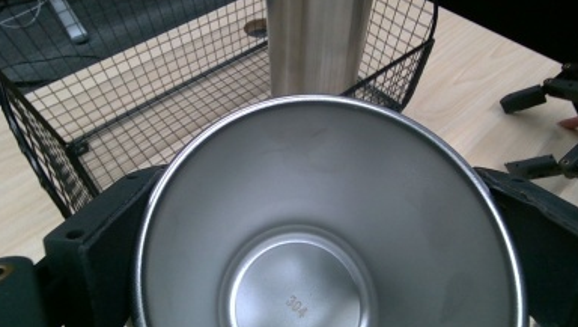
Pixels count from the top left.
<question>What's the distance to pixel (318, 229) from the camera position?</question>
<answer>11.0cm</answer>
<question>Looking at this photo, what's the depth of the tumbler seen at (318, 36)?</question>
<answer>24.8cm</answer>
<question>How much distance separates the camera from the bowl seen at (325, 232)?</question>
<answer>11.0cm</answer>
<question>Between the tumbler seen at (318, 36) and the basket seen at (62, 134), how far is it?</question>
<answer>30.5cm</answer>
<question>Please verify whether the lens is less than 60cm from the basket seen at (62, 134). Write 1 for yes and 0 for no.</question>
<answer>1</answer>
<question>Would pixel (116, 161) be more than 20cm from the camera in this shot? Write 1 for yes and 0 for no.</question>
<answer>1</answer>
